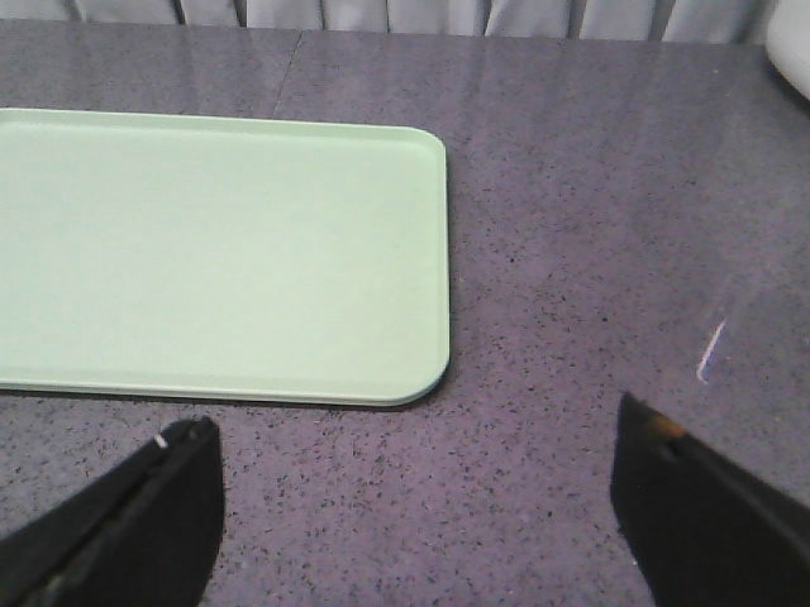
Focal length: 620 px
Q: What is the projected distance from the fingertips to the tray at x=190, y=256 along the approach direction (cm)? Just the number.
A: 27.5
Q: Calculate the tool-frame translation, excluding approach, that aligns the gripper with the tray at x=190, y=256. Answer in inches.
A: 5.4 to the left, then 1.9 down
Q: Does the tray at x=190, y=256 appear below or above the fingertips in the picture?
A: above
